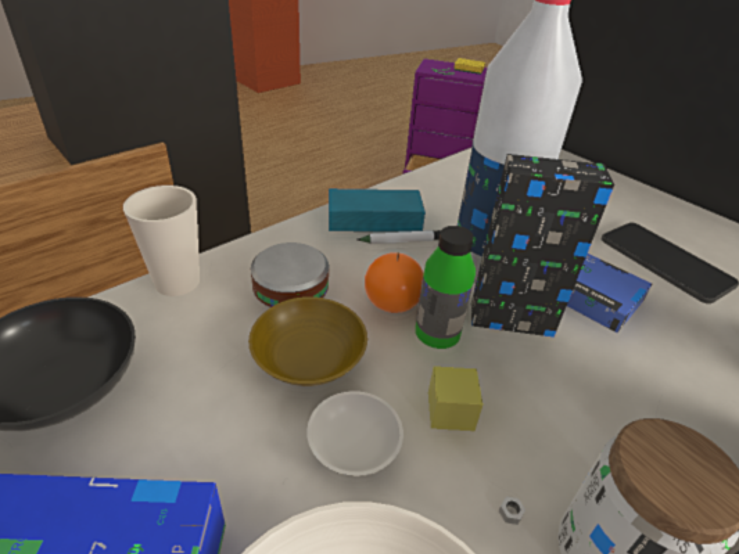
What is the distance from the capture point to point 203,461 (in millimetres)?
416

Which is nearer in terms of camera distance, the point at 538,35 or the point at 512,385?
the point at 538,35

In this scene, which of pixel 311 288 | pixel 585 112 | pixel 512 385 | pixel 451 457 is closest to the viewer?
pixel 451 457

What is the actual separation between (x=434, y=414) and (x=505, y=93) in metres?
0.30

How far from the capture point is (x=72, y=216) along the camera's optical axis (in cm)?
127.6

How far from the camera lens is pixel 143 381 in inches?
18.61

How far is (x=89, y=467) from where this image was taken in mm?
407

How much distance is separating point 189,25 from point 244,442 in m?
1.14

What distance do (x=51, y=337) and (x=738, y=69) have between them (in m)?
0.87

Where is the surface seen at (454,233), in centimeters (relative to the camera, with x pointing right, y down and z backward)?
(7.6, -3.9, -46.7)

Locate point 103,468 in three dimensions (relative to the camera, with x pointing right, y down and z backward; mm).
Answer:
(-208, 150, -407)

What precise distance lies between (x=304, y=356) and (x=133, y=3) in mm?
1035

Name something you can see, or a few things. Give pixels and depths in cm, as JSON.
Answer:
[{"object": "block", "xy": [454, 399], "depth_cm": 43.1}, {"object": "box", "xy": [607, 292], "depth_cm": 56.8}, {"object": "bowl", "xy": [355, 434], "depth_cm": 44.0}, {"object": "can", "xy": [289, 273], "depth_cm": 54.9}]

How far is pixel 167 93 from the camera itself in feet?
4.20

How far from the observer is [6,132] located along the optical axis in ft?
4.38

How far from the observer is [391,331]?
54.0 centimetres

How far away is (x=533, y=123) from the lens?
0.48m
